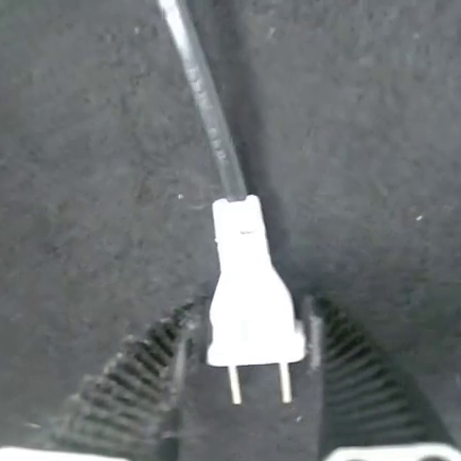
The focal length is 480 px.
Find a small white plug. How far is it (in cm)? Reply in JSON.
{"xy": [256, 329], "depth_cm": 10.9}
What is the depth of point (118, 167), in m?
0.107
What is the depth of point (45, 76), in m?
0.101
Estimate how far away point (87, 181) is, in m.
0.109
